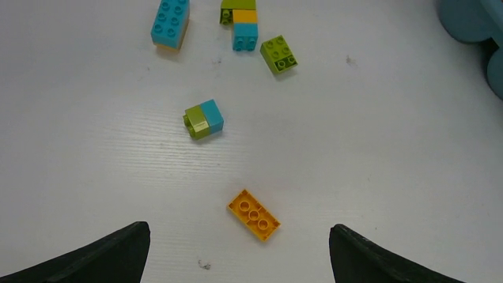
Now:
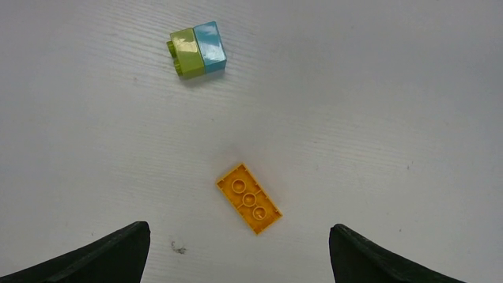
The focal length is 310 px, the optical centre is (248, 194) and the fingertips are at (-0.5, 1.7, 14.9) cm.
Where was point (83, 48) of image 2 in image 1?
[125, 129]
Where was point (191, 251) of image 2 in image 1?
[214, 265]
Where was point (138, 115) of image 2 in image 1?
[164, 167]
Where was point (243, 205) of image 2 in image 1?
[250, 220]
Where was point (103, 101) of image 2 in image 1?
[139, 162]
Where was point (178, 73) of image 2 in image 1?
[191, 135]
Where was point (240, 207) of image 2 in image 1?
[248, 222]
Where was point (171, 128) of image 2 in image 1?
[189, 174]
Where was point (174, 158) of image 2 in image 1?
[193, 194]
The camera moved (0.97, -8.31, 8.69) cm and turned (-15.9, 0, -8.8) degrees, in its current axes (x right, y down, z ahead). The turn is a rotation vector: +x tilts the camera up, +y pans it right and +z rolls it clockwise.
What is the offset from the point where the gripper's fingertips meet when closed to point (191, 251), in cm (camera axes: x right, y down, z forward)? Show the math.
Same point in image 1: (214, 265)
Lens distortion: small
Without the rotation = (214, 265) rotated by (15.9, 0, 8.8) degrees = (211, 172)
Parallax in y = 172 - 251 = -79 px
Pixels from centre = 172 - 194 = -22 px
Depth = (focal length · move down - pixels from centre · move ahead) / parallax = (310 · (-8.31) - (-22) · 8.69) / (-79) = (-2576.1 - (-191.18)) / (-79) = -2384.92 / (-79) = 30.2 cm
Right of the camera = (x - centre x) · depth / focal length = (191 - 248) · 30.2 / 310 = -5.6 cm
Down from the camera = (y - centre y) · depth / focal length = (251 - 194) · 30.2 / 310 = 5.6 cm
Offset = (right, down, depth) - fingertips = (-5.6, 5.6, 30.2) - (-0.5, 1.7, 14.9) = (-5.1, 3.9, 15.3) cm
Would closing now pinch that exact spot? no
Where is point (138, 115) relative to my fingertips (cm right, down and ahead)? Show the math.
Same point in image 1: (164, 167)
Lens distortion: small
Without the rotation = (164, 167) rotated by (15.9, 0, 8.8) degrees = (170, 62)
Parallax in y = 62 - 115 = -53 px
Pixels from centre = 62 - 194 = -132 px
Depth = (focal length · move down - pixels from centre · move ahead) / parallax = (310 · (-8.31) - (-132) · 8.69) / (-53) = (-2576.1 - (-1147.08)) / (-53) = -1429.02 / (-53) = 27.0 cm
Right of the camera ≈ -9.7 cm
Down from the camera ≈ -7.0 cm
Offset = (right, down, depth) - fingertips = (-9.7, -7.0, 27.0) - (-0.5, 1.7, 14.9) = (-9.2, -8.7, 12.1) cm
Would closing now pinch that exact spot? no
